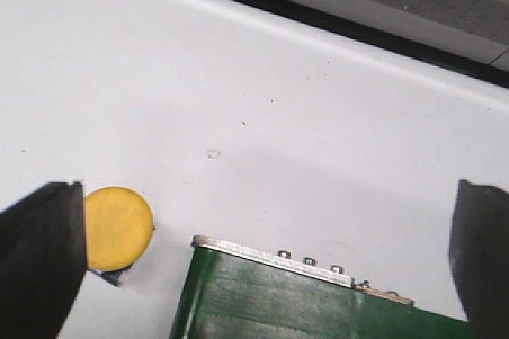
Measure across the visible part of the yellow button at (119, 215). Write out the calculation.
Physical size ≈ 3.8 cm
Opposite edges: (118, 187), (121, 268)
Size in the image = √((121 - 118)² + (268 - 187)²) = 81 px
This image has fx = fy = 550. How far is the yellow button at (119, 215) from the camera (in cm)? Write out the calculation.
Distance = focal length × physical size / size in the image = 550 × 3.8 / 81 = 25.8 cm
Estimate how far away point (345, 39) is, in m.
0.418
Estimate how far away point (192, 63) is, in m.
0.383
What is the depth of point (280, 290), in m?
0.268
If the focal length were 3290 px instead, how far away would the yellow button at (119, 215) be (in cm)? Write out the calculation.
Distance = focal length × physical size / size in the image = 3290 × 3.8 / 81 = 154.3 cm
